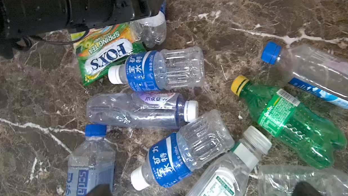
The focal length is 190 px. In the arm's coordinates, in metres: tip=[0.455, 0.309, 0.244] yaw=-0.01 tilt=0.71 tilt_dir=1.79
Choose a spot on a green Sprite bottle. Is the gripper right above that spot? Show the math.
Green Sprite bottle: at (292, 123)
Going straight down, the gripper lands at: (224, 152)
Gap right in the picture ≈ 0.090 m
Gap up in the picture ≈ 0.037 m
Picture right, in the arm's axes = (cos(yaw), sin(yaw)) = (cos(-0.01), sin(-0.01)) = (1.000, -0.010)
Picture up, in the arm's axes = (-sin(yaw), cos(yaw)) = (0.010, 1.000)
Move = gap right × picture right + gap up × picture up = 0.090 × (1.000, -0.010) + 0.037 × (0.010, 1.000) = (0.090, 0.036) m
Goal = tip + move = (0.455, 0.309) + (0.090, 0.036) = (0.545, 0.345) m
Length of the move = √(0.090² + 0.036²) = 0.097 m
Lined up (within 0.02 m)? 0.097 ≥ 0.02, so no
